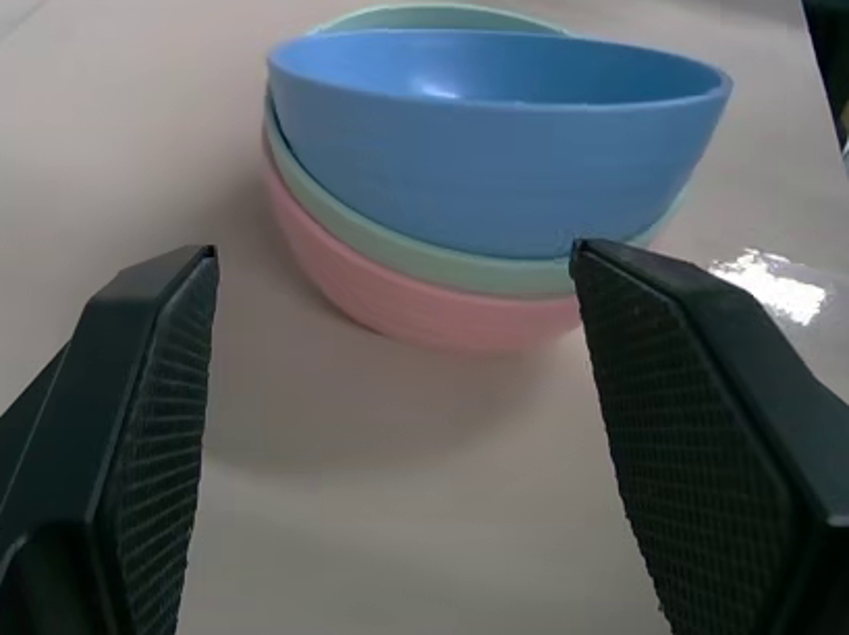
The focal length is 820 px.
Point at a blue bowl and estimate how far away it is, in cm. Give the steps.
Location: (374, 111)
Endpoints: (285, 133), (702, 154)
Size in the image = √((702 - 285)² + (154 - 133)²) = 418 px
Actual size ≈ 11.0 cm
Depth = focal length · actual size / size in the image = 820 · 11.0 / 418 = 21.6 cm
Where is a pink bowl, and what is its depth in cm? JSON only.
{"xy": [412, 310], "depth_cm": 22.8}
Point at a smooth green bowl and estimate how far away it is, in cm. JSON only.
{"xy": [495, 277], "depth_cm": 21.2}
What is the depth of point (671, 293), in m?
0.078
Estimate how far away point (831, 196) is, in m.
0.354
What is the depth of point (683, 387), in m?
0.073
